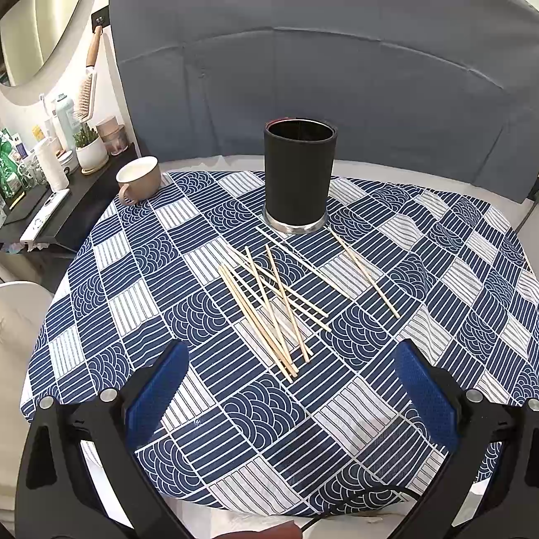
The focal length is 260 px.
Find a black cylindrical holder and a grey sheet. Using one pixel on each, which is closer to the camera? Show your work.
Black cylindrical holder: pixel (299, 144), depth ≈ 30.5 cm
Grey sheet: pixel (451, 88), depth ≈ 37.0 cm
Depths: 30.5 < 37.0
Answer: black cylindrical holder
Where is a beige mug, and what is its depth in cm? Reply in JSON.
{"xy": [137, 178], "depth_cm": 42.0}
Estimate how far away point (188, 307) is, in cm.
33.2
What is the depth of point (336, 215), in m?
0.46
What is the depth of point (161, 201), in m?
0.47
